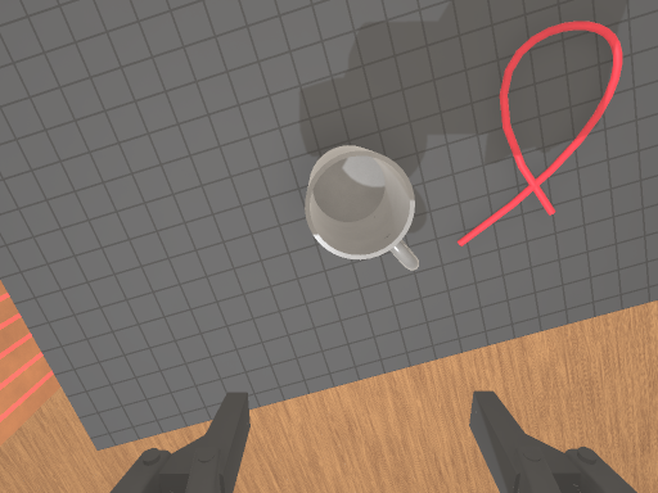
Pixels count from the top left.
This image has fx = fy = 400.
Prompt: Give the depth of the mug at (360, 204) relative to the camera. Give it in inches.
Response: Approximately 13.3 inches.

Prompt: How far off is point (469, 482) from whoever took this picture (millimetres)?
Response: It's roughly 1603 millimetres from the lens.

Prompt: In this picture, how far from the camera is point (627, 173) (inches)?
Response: About 13.4 inches.

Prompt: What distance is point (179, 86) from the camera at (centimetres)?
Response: It's 31.3 centimetres away.

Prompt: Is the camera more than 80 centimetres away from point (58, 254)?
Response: Nope.

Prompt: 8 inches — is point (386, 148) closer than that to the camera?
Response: Nope.

